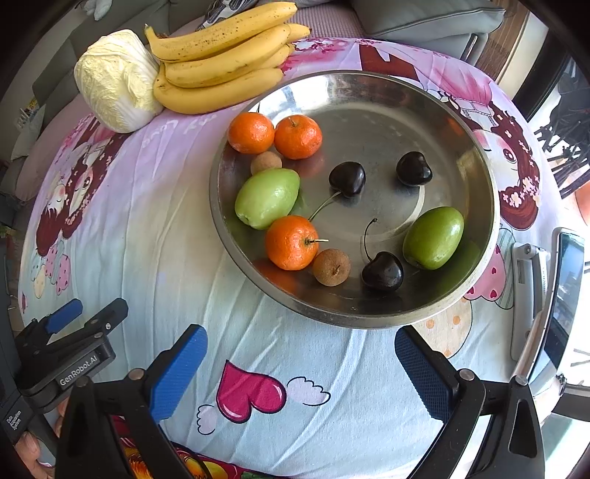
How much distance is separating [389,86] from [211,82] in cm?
19.6

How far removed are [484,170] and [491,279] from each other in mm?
94

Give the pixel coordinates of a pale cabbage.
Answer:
[114, 79]

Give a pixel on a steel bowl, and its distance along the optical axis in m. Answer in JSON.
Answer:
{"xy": [476, 147], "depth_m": 0.137}

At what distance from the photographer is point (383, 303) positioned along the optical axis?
0.139 m

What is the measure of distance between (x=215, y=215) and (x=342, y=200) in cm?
9.9

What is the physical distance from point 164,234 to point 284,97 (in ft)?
0.575

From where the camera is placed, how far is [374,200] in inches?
6.77

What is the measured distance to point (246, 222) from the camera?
0.518 ft

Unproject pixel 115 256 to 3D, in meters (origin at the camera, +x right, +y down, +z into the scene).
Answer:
(-0.203, -0.004, 0.191)

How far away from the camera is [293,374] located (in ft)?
0.480

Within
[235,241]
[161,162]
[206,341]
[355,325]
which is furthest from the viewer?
[161,162]

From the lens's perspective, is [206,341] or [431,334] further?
[431,334]

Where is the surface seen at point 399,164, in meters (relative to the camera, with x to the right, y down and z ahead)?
(0.083, -0.079, 0.161)

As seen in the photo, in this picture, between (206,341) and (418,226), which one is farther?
(418,226)

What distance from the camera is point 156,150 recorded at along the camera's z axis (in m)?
0.213

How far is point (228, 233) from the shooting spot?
0.147 m

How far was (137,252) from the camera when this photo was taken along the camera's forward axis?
187mm

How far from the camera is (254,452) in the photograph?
13.2cm

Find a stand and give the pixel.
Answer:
(523, 301)
